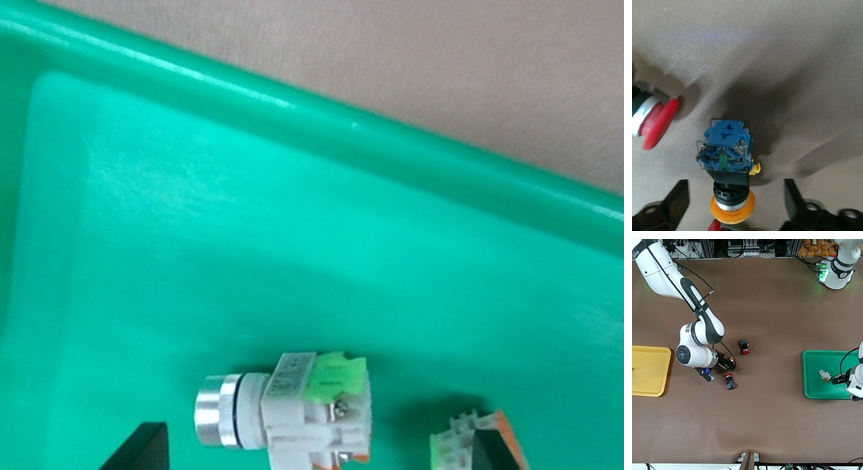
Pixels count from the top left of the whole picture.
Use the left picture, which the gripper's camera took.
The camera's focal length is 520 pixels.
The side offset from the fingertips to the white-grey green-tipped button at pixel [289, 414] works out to 1 cm to the left.
